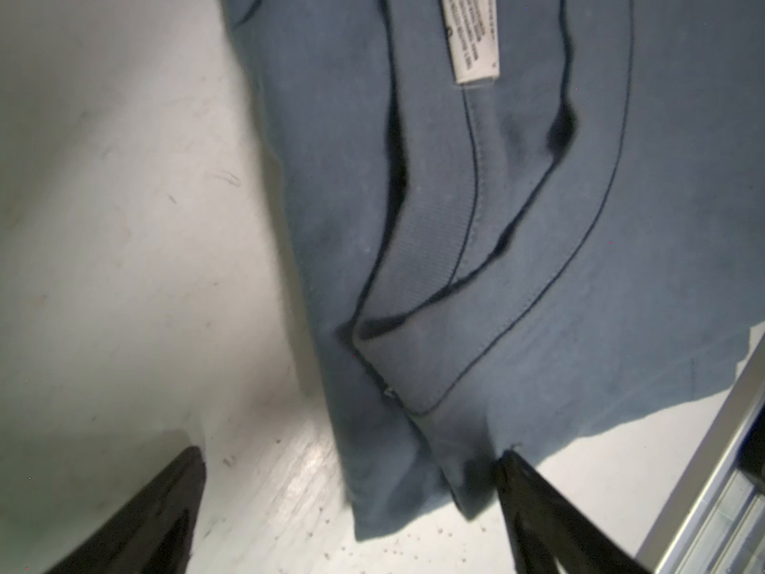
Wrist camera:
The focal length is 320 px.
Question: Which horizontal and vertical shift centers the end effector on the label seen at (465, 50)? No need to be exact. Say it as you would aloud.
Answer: Right by thirty millimetres, up by one hundred one millimetres

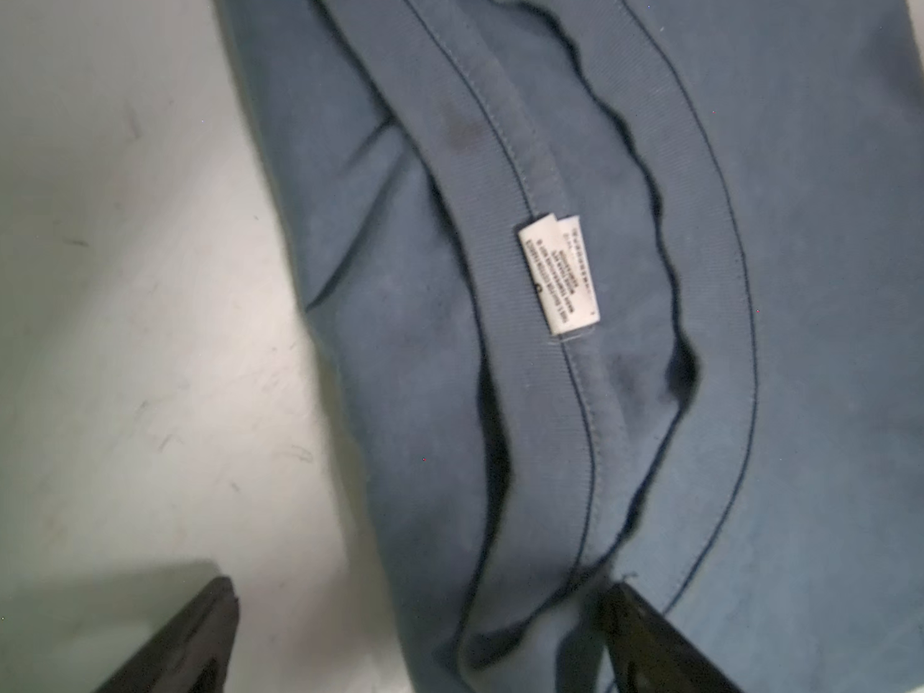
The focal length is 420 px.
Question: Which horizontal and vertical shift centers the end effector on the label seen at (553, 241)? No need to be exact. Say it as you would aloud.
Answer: Right by thirty-one millimetres, up by sixty-seven millimetres

